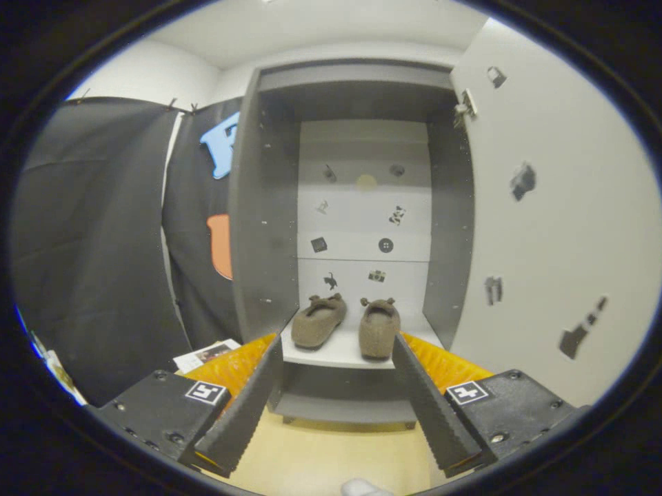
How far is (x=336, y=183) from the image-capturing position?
1.928 ft

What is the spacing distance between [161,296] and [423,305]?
3.632 ft

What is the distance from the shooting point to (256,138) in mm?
354

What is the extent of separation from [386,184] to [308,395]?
2.157ft

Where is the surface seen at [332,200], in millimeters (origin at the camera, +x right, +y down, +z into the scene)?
(4, -145, 592)

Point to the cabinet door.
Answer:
(549, 227)

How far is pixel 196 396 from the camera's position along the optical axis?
2.33 inches

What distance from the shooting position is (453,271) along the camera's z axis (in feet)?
1.282

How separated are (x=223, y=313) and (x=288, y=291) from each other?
54.3cm

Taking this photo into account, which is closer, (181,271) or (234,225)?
(234,225)

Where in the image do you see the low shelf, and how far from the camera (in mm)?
(334,354), 362 mm

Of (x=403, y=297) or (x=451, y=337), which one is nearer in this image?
(x=451, y=337)

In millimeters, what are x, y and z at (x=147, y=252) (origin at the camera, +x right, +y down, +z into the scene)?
(-854, 12, 799)

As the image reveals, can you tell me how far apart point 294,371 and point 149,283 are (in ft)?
2.696

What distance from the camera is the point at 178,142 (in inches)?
34.48

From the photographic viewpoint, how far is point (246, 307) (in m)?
0.333

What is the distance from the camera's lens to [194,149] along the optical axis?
0.887 meters

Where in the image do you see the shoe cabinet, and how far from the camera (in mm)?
(263,227), 405 mm

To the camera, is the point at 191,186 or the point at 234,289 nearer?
the point at 234,289

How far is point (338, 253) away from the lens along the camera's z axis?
597 millimetres
